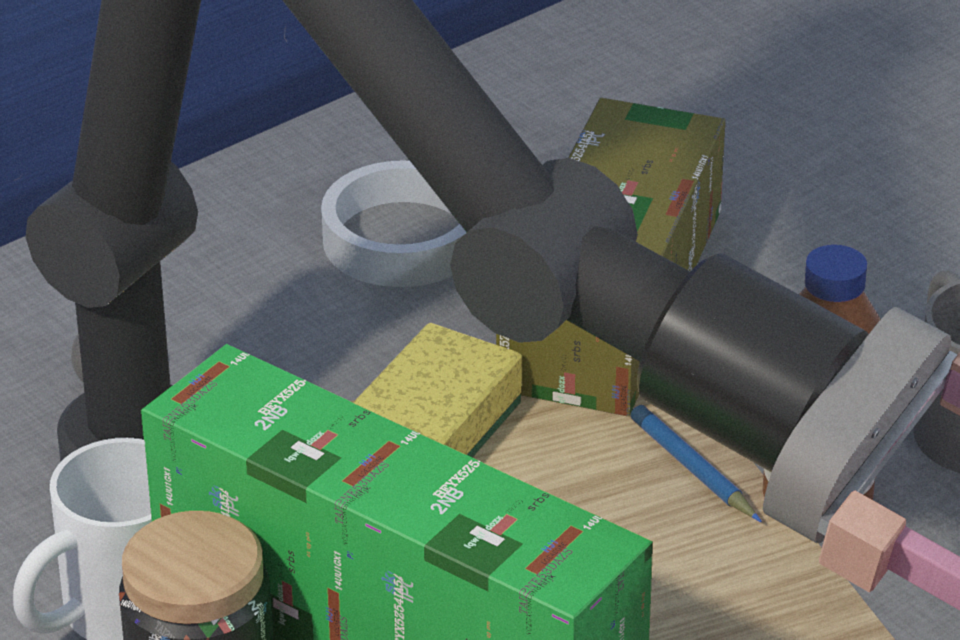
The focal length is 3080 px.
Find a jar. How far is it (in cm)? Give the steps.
Location: (195, 581)
Edges: (123, 575), (268, 575)
Size in pixels = 268 - 123 = 145 px
Real size ≈ 6.5 cm
Distance from the camera = focal length * real size / size in pixels = 3080 * 6.5 / 145 = 138.1 cm
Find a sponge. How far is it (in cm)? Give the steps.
Location: (448, 388)
Edges: (395, 359), (511, 412)
Size in pixels = sqrt((511 - 395)^2 + (412 - 359)^2) = 128 px
Real size ≈ 6.9 cm
Distance from the camera = focal length * real size / size in pixels = 3080 * 6.9 / 128 = 166.0 cm
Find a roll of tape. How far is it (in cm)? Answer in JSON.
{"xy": [378, 255], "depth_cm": 173.8}
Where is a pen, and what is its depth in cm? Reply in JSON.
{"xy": [692, 460], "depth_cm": 161.2}
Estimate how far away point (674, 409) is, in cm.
132.4
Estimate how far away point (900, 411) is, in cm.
131.3
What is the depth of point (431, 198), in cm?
181.0
